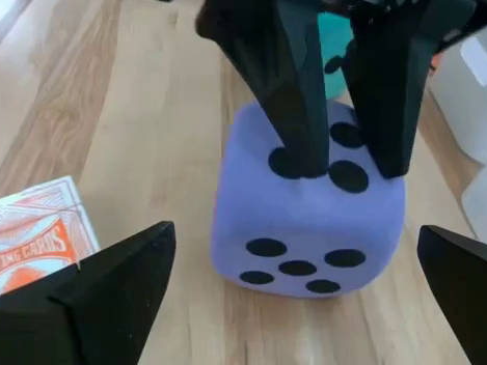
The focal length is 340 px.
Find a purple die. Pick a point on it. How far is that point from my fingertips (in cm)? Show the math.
Where the fingertips would meet: at (299, 236), depth ≈ 10.9 cm
Purple die: at (306, 233), depth ≈ 12.9 cm
Ahead = object depth - fingertip depth = 12.9 - 10.9 = 2.0 cm
Right of the fingertips ≈ 0.5 cm
Down from the fingertips ≈ 0.2 cm
Distance = √(ahead² + right² + down²) = √(2.0² + 0.5² + 0.2²) = 2.1 cm
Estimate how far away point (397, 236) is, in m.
0.138
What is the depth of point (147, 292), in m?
0.088
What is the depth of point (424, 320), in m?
0.190
